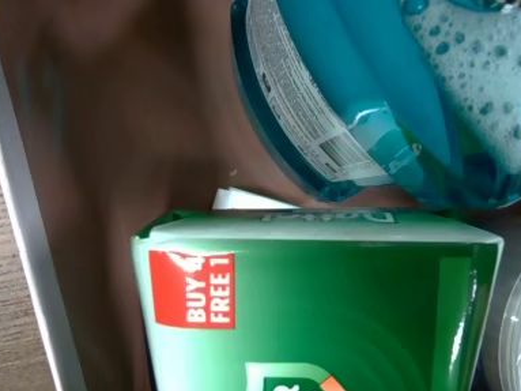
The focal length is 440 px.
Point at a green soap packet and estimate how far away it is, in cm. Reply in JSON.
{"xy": [316, 307], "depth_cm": 6.3}
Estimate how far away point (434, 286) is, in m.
0.063
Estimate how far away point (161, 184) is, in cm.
17.4
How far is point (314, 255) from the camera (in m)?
0.061
